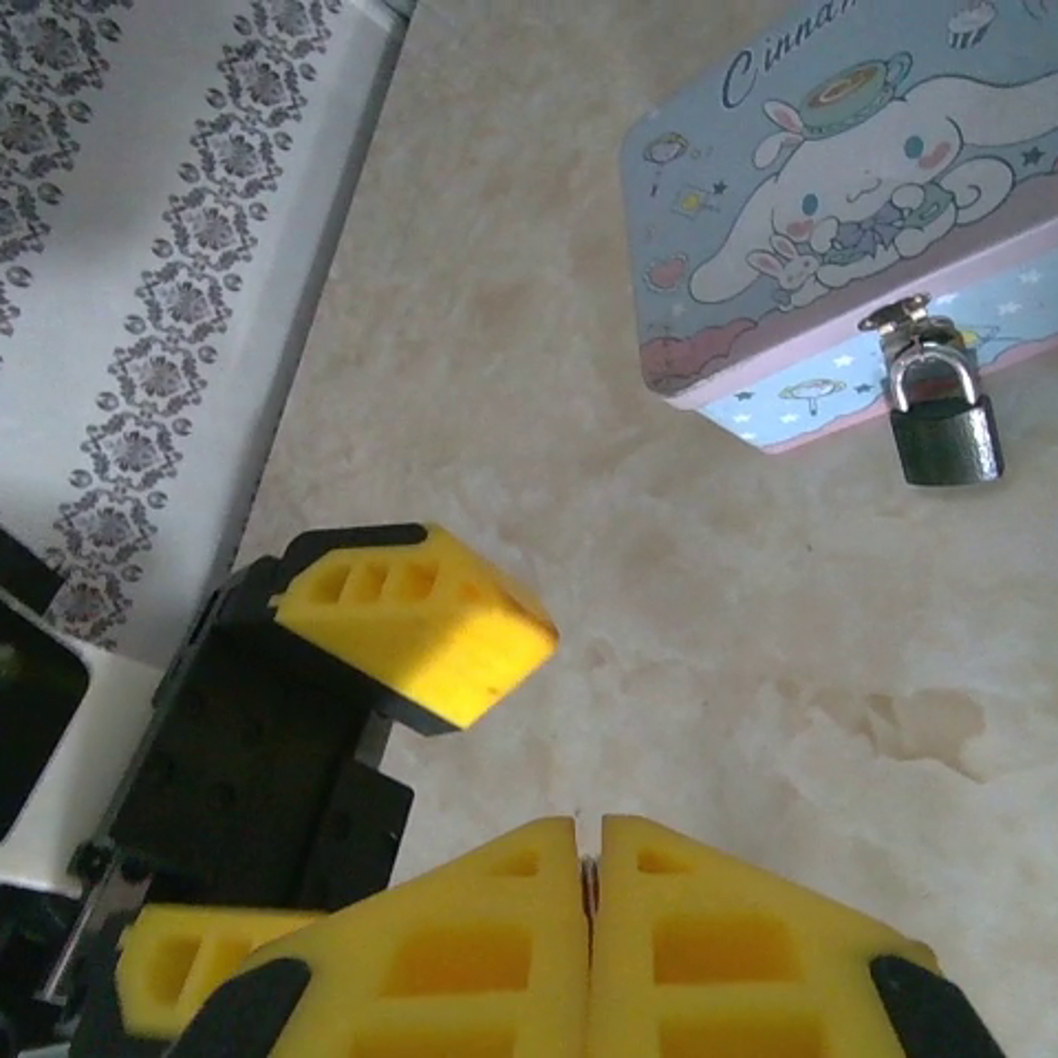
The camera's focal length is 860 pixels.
- The small dark grey metal padlock @ (944, 430) width? Answer in millimeters.
- Approx. 28 mm
- Which one's nearer, the small dark grey metal padlock @ (944, 430) or the pale blue rectangular cartoon-printed tin?
- The pale blue rectangular cartoon-printed tin
- I need the actual distance from the pale blue rectangular cartoon-printed tin @ (988, 155) to the small dark grey metal padlock @ (944, 430), not the on-screen one. Answer in millimeters.
- Approx. 85 mm
